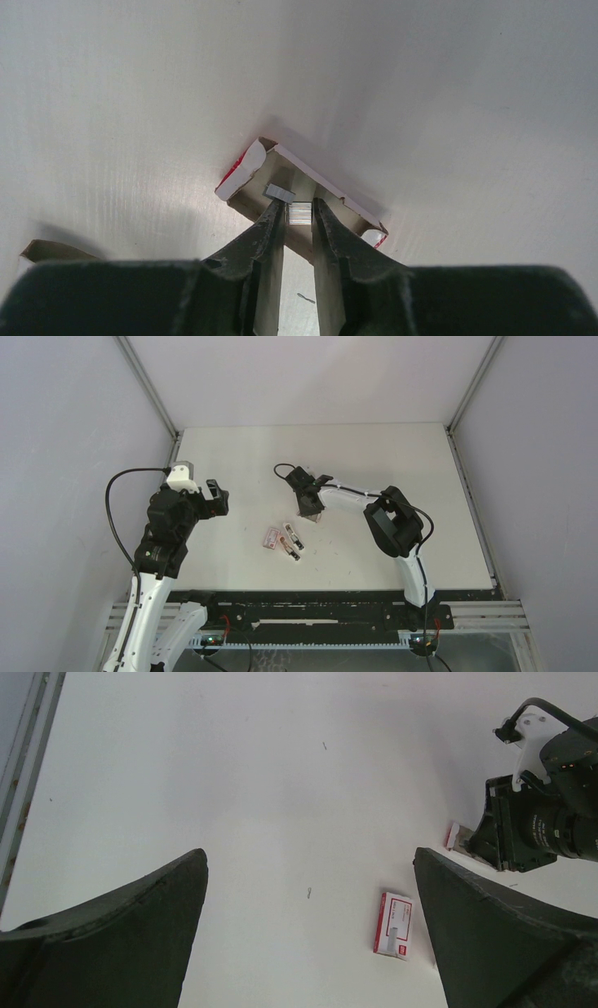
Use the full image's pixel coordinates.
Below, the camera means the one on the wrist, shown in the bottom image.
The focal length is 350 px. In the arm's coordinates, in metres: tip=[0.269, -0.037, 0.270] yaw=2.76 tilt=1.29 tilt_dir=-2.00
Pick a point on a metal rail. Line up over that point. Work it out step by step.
Metal rail: pixel (16, 779)
Spot straight below the gripper: (280, 923)
Gap right in the image ≈ -0.320 m
Gap up in the image ≈ 0.163 m
Image right, in the arm's axes = (cos(yaw), sin(yaw)) = (cos(2.76), sin(2.76)) = (-0.928, 0.372)
Image up, in the arm's axes = (-sin(yaw), cos(yaw)) = (-0.372, -0.928)
Move = gap right · image right + gap up · image up = -0.320 · (-0.928, 0.372) + 0.163 · (-0.372, -0.928) = (0.236, -0.270) m
Goal = tip + move = (0.269, -0.037) + (0.236, -0.270) = (0.505, -0.307) m
Distance to move = √(0.236² + (-0.270)²) = 0.359 m
Lined up before the move (within 0.02 m)? 0.359 ≥ 0.02, so no
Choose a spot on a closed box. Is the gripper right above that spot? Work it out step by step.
Closed box: pixel (394, 924)
Spot straight below the gripper: (280, 923)
Gap right in the image ≈ 0.126 m
Gap up in the image ≈ -0.001 m
Image right, in the arm's axes = (cos(yaw), sin(yaw)) = (cos(2.76), sin(2.76)) = (-0.928, 0.372)
Image up, in the arm's axes = (-sin(yaw), cos(yaw)) = (-0.372, -0.928)
Move = gap right · image right + gap up · image up = 0.126 · (-0.928, 0.372) + (-0.001) · (-0.372, -0.928) = (-0.117, 0.048) m
Goal = tip + move = (0.269, -0.037) + (-0.117, 0.048) = (0.152, 0.011) m
Distance to move = √((-0.117)² + 0.048²) = 0.126 m
Lined up (within 0.02 m)? 0.126 ≥ 0.02, so no
